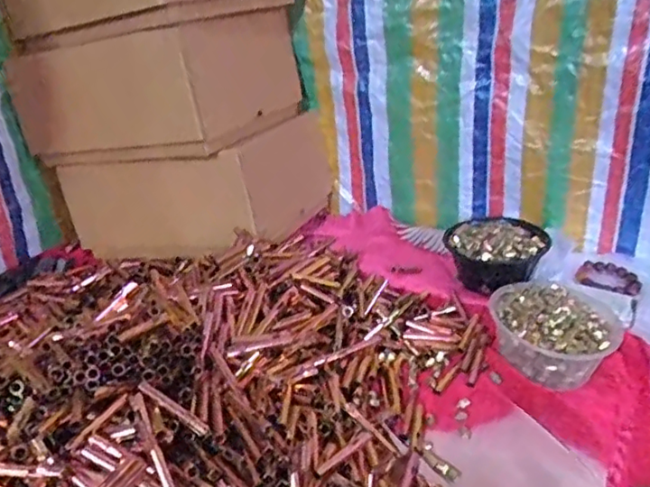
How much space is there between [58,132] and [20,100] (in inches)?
3.08

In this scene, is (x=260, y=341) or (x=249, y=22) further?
(x=249, y=22)

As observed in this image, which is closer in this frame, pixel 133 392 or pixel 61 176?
pixel 133 392

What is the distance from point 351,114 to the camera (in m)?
1.12

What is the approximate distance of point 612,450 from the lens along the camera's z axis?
710mm

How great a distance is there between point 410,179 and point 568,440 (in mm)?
563

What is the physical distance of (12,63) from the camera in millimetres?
997

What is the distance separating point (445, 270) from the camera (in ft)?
3.41

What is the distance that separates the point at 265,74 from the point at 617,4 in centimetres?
55.1

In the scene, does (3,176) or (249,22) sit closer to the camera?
(249,22)

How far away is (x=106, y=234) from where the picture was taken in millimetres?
1148

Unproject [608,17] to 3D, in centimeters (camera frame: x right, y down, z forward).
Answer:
(43.8, -35.0, 92.2)

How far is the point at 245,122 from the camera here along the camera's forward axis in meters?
1.01

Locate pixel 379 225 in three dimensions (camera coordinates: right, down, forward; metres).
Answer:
(0.108, -0.037, 1.180)

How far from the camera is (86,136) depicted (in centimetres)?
104.7

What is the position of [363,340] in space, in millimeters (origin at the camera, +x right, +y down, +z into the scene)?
(52, 132, 811)

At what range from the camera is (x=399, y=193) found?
3.796 ft

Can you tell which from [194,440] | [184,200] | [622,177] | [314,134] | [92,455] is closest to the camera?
[92,455]

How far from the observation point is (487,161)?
3.448ft

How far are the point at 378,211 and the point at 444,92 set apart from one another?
0.28 metres

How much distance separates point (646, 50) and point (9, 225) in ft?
3.59

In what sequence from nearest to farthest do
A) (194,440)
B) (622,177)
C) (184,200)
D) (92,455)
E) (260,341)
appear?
(92,455)
(194,440)
(260,341)
(622,177)
(184,200)

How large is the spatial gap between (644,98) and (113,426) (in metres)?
0.82
